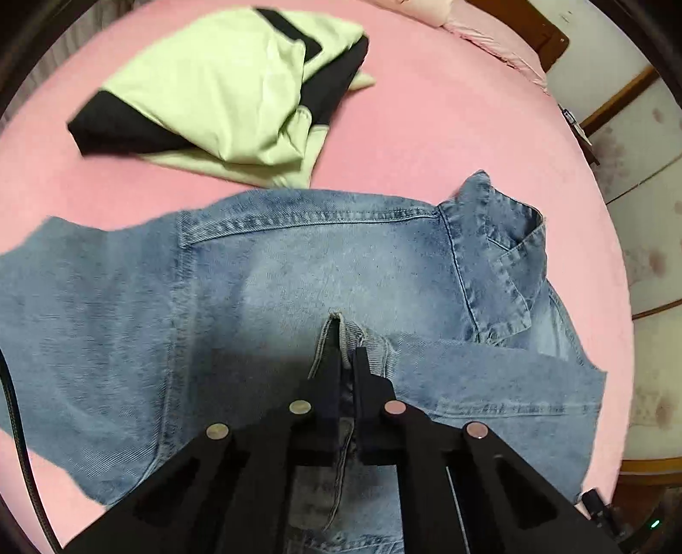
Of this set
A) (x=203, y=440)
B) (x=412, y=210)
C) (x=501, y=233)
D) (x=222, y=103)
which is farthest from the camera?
(x=501, y=233)

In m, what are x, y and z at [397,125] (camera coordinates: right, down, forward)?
(0.065, -0.176, 0.267)

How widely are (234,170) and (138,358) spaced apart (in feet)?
0.498

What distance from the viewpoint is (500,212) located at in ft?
0.835

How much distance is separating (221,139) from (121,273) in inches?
4.80

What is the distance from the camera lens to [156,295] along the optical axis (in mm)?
143

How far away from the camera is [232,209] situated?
16.3 centimetres

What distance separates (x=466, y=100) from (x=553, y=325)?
40.5 centimetres

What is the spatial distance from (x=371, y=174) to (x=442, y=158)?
0.109 metres

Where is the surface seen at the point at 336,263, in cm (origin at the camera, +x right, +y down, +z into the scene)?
(-0.3, -1.0, 18.7)

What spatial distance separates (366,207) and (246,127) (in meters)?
0.112

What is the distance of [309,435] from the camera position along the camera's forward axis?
0.067m

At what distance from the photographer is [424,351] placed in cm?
17.4

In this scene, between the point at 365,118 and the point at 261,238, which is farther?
the point at 365,118

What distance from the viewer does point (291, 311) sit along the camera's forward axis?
0.551 feet

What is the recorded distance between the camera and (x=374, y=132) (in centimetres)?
25.0

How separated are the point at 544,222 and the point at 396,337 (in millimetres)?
216

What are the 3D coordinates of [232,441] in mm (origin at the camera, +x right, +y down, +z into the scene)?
(-31, 46, 60)

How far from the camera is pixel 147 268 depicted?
0.147 metres

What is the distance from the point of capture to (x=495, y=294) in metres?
0.220

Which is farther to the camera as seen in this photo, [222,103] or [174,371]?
[222,103]

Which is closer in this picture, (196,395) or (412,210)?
(196,395)

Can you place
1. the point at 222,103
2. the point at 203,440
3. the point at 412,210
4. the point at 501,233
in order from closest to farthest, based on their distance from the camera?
1. the point at 203,440
2. the point at 222,103
3. the point at 412,210
4. the point at 501,233
